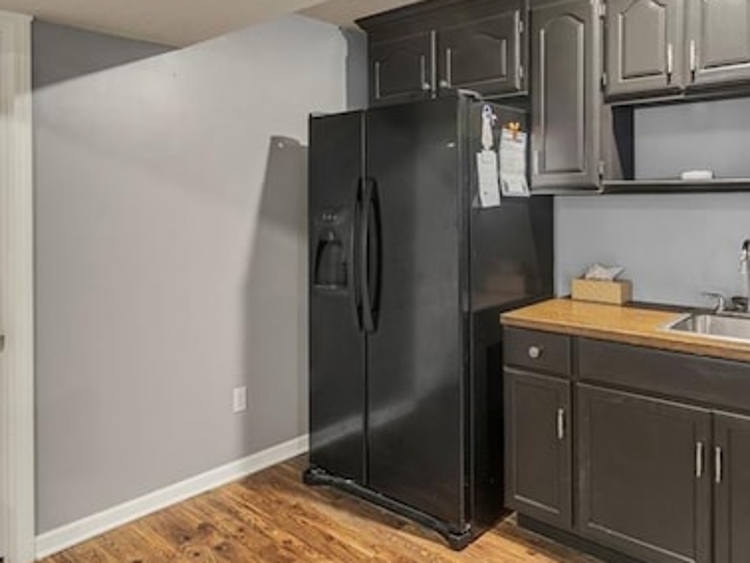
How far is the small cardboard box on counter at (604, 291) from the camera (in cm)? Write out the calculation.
Edge pixels: (570, 290), (631, 292)
Real span ≈ 27.8 cm
Apparent span = sqrt((631 - 570)^2 + (292 - 290)^2) = 61 px
Focal length ≈ 630 px
Distance = focal length * real span / apparent span = 630 * 27.8 / 61 = 287.1 cm
